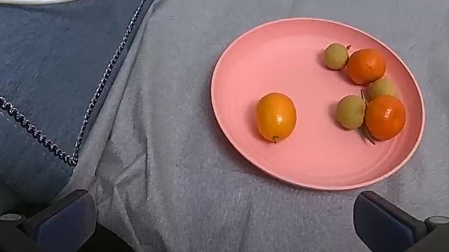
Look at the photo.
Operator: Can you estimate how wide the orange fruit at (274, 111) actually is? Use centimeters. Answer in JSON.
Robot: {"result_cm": 3.4}
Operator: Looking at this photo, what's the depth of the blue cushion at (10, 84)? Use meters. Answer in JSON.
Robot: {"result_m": 0.225}
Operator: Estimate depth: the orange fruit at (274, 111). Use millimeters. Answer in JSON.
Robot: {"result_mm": 323}
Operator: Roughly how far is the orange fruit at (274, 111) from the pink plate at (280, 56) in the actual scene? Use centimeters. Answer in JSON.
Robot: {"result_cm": 9.1}
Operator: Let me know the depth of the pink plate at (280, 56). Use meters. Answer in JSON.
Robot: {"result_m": 0.396}
